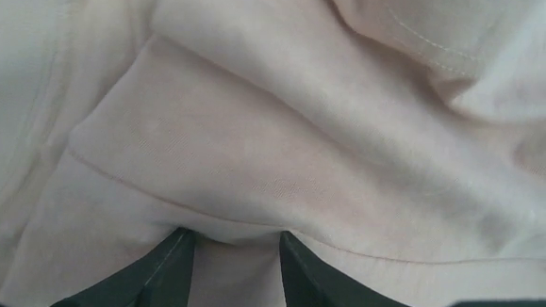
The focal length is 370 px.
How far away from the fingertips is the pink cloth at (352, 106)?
The gap from the gripper tips to the pink cloth is around 6.8cm.
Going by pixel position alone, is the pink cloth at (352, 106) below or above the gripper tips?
The pink cloth at (352, 106) appears above the gripper tips in the picture.
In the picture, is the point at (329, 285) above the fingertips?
No.
